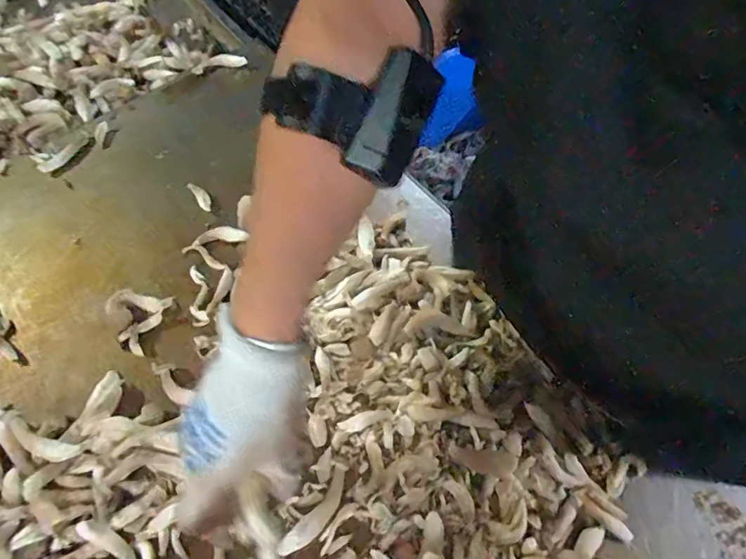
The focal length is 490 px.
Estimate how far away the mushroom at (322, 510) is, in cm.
39.4
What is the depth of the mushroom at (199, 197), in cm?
54.4
